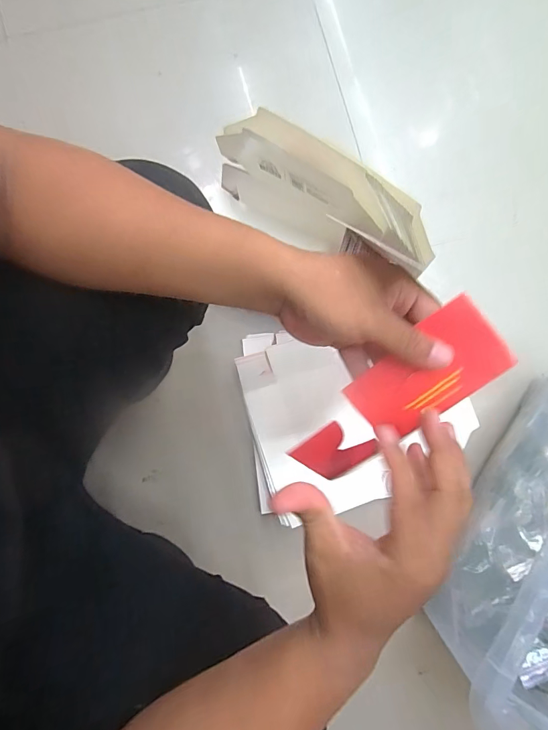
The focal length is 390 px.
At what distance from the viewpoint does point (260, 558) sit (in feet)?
2.026

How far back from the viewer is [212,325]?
0.679m

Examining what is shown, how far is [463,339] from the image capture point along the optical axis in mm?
269

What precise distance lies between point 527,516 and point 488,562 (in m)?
0.087

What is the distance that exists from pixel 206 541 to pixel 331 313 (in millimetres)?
521

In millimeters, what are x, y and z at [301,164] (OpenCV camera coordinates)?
(37, -268, 520)

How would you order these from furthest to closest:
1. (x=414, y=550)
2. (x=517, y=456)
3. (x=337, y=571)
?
(x=517, y=456), (x=337, y=571), (x=414, y=550)

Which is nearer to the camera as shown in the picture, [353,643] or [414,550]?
[414,550]

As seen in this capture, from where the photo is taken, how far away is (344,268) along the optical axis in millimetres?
258

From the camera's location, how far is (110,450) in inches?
26.11

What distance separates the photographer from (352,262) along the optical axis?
263 millimetres

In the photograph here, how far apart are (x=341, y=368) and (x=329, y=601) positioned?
44.5 cm

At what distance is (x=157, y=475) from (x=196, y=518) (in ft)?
0.325

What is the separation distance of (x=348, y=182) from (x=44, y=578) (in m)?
0.552

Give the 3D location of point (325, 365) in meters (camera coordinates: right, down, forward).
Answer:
(0.087, 0.001, 0.663)

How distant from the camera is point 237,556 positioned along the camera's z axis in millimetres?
623

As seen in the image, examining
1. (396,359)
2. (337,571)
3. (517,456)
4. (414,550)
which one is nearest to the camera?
(414,550)

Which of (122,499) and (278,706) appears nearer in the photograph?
(278,706)

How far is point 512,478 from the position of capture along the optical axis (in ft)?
1.954

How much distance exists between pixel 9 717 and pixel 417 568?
28.4 centimetres

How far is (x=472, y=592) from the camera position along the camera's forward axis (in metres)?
0.555

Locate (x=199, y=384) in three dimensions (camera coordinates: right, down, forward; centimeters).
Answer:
(-13.2, 3.5, 68.9)

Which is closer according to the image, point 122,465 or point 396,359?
point 396,359
